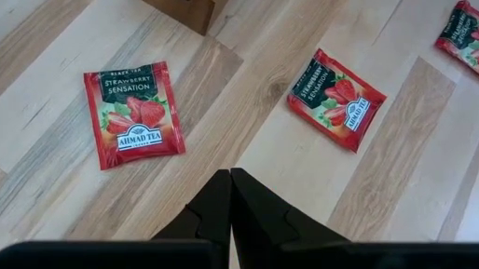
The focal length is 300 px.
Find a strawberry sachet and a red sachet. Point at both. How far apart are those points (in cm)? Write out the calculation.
Strawberry sachet: at (470, 36), depth ~ 29.5 cm
Red sachet: at (137, 127), depth ~ 22.8 cm
Gap in the image plane ~ 32.6 cm
Depth gap = 29.5 - 22.8 = 6.7 cm
Straight-line distance = sqrt(gap in the image plane**2 + depth gap**2) = sqrt(32.6**2 + 6.7**2) = 33.3 cm
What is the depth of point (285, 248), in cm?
5.6
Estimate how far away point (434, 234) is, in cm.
25.4
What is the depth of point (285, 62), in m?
0.263
